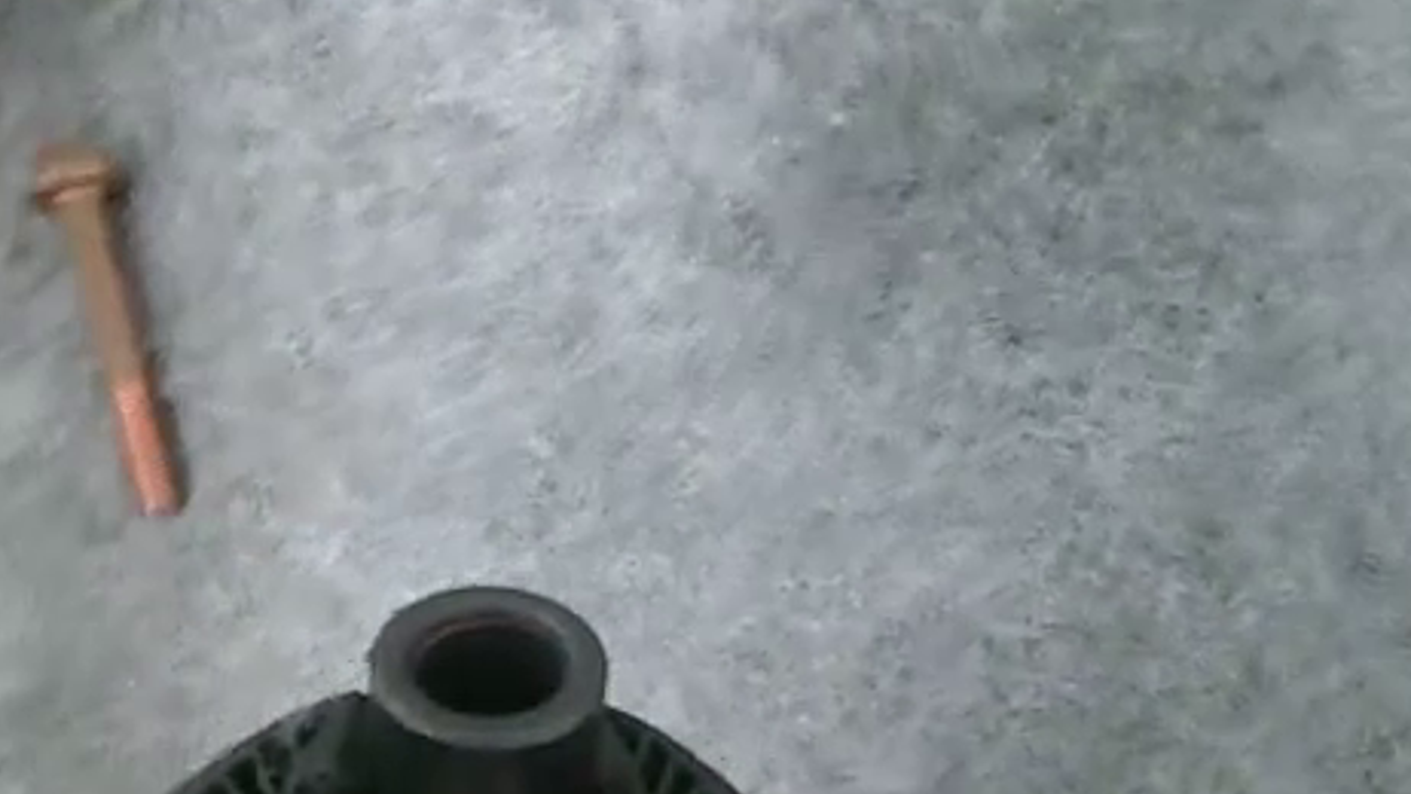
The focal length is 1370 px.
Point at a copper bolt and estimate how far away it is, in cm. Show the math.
Position in the image: (80, 178)
Edge pixels: (70, 146), (135, 494)
Size in pixels = sqrt((135 - 70)^2 + (494 - 146)^2) = 354 px
True size: about 6.8 cm
Distance from the camera = focal length * true size / size in pixels = 1370 * 6.8 / 354 = 26.3 cm
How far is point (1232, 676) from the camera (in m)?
0.224
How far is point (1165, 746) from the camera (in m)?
0.227
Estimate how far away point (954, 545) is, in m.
0.236
